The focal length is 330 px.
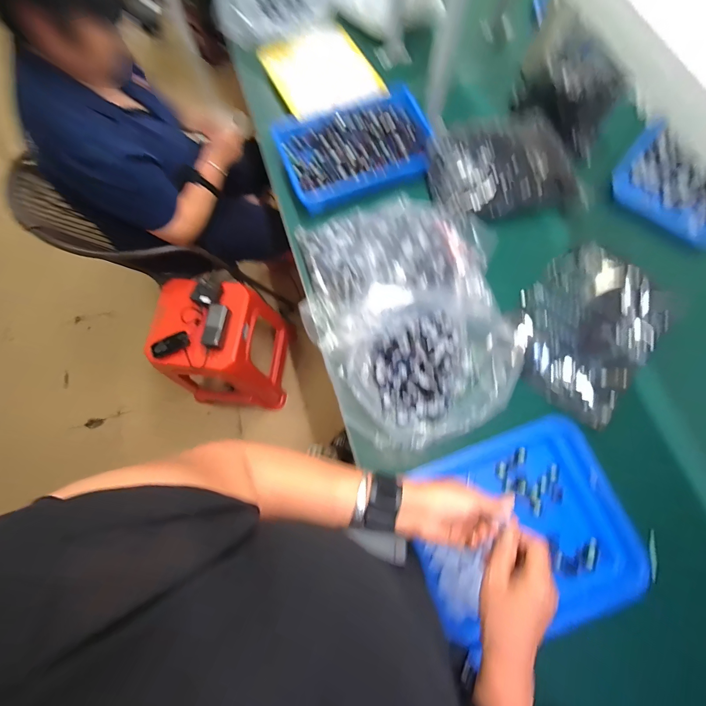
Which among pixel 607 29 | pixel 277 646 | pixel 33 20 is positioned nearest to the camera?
pixel 277 646

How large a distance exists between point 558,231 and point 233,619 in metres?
0.916

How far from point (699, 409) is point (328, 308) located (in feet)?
2.906

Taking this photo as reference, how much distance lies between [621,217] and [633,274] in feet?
0.963

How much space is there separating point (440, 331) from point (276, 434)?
1.064 metres

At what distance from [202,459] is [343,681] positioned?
20.7 centimetres

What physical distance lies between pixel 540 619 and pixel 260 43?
1.455m

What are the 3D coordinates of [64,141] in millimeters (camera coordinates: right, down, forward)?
(-654, -479, 750)

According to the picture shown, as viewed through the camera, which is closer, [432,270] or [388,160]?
[432,270]

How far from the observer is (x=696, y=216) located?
2.477 feet

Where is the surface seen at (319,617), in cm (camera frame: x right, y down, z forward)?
(-2.7, 20.7, 25.9)

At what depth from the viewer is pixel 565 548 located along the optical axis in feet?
1.927

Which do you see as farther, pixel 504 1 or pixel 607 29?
pixel 504 1

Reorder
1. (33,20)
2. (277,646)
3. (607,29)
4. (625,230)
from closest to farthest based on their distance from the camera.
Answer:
1. (277,646)
2. (607,29)
3. (33,20)
4. (625,230)

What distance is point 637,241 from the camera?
0.864 m

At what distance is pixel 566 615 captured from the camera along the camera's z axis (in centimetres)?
56.6

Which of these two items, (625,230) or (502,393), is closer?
(502,393)

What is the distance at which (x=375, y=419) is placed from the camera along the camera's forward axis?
2.131 ft

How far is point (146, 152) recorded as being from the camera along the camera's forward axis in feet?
2.857

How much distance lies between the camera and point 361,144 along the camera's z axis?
79.5 cm

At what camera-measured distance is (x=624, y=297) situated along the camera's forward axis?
678 millimetres

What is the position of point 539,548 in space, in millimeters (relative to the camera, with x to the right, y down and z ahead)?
(205, 215, 364)

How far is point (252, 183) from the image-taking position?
4.201 feet
